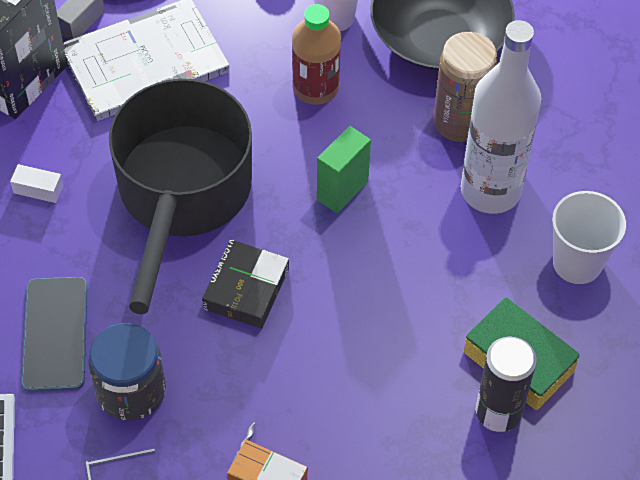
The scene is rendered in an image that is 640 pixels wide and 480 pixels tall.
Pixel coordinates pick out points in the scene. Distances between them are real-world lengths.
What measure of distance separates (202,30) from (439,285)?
47.9 centimetres

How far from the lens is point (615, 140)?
199.5 cm

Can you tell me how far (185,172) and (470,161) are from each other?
0.35m

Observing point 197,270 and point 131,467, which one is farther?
point 197,270

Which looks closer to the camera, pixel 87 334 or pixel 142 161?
pixel 87 334

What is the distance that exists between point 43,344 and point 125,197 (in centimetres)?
20.8

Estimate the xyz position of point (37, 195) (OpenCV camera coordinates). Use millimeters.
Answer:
(-346, -54, 1932)

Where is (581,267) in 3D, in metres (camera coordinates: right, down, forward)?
(0.304, 0.032, 1.837)

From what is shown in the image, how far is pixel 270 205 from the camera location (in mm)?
1937

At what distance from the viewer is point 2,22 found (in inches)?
73.85

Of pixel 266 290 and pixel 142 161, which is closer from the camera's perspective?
pixel 266 290

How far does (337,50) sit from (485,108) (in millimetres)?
254

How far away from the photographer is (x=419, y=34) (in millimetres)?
2078

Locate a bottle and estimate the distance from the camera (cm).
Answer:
(502,127), 178.5 cm

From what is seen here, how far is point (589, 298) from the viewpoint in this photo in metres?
1.87

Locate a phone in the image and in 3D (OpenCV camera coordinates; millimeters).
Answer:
(54, 334), at (-308, 110, 1829)

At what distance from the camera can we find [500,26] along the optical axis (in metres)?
2.06

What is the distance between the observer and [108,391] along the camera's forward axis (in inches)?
67.73

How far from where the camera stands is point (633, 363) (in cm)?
182.6
